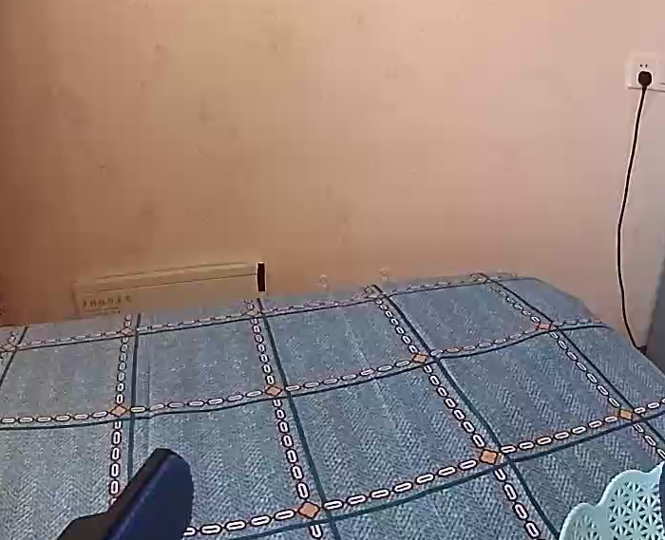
Which one is closer up, the point at (262, 106) or the point at (463, 531)?
the point at (463, 531)
So how far away from us is the point at (400, 89) in this picture, in mm?
roughly 1151 mm
From the viewpoint of this shot, is the point at (375, 72) under 600 mm away? Return a boolean.
false
Need the farther of the point at (322, 15) and the point at (101, 418) from the camera.
the point at (322, 15)
Less than 530 mm from the camera: is that where the point at (380, 462) is? Return a boolean.
true
Not the pixel distance, the real one: how far is the point at (262, 106) from the point at (463, 531), in mm?
roughly 945 mm
What's the 3D distance the point at (375, 72) to the point at (400, 89), in mm?
roughly 64 mm
